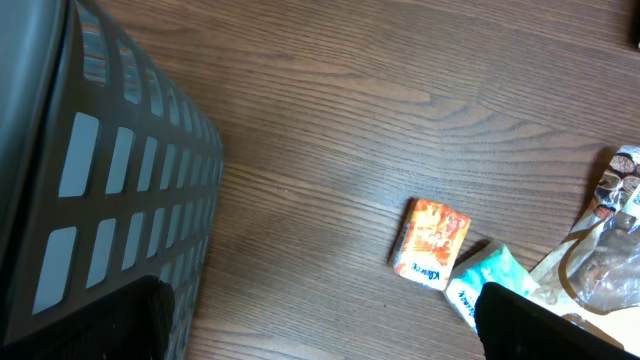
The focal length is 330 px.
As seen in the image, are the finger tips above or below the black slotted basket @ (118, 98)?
The finger tips appear below the black slotted basket @ (118, 98) in the image.
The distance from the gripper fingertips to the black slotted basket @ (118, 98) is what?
Roughly 98 mm.
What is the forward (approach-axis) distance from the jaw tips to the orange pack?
179 mm forward.
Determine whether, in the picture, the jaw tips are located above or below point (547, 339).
The jaw tips appear above point (547, 339) in the picture.
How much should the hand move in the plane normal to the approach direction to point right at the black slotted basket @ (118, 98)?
It's 72 mm left and 48 mm up.
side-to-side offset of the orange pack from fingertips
Approximately 103 mm right.
